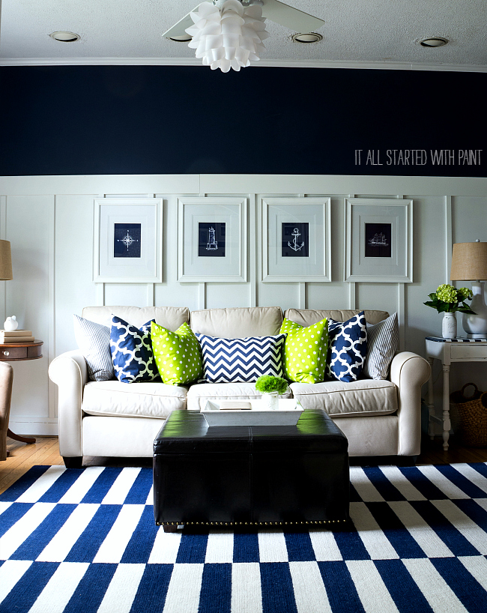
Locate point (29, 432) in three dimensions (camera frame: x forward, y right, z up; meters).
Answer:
(4.03, -1.70, -1.00)

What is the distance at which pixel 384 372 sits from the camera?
11.1 feet

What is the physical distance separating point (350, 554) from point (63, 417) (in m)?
1.94

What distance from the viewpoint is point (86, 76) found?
411 centimetres

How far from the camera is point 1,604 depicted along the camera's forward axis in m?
1.70

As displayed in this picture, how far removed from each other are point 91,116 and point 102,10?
35.3 inches

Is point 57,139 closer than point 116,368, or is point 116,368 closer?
point 116,368

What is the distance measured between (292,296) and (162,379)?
4.29 feet

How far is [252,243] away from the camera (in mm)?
4117

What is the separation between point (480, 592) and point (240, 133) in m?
3.47

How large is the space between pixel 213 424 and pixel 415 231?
2.63 m

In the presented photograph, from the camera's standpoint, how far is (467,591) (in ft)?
5.82

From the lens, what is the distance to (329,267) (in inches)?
161

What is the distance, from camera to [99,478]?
9.74 ft

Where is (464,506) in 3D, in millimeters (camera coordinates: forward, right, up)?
(2520, 1099, -995)

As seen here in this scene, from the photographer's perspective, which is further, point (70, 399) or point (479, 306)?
point (479, 306)

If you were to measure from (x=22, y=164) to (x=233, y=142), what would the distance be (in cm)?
171

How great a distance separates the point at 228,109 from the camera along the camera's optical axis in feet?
13.6

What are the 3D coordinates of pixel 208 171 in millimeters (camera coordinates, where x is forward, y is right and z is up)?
(4109, -282, 1089)

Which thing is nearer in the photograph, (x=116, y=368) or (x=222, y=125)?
(x=116, y=368)

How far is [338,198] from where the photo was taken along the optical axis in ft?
13.6
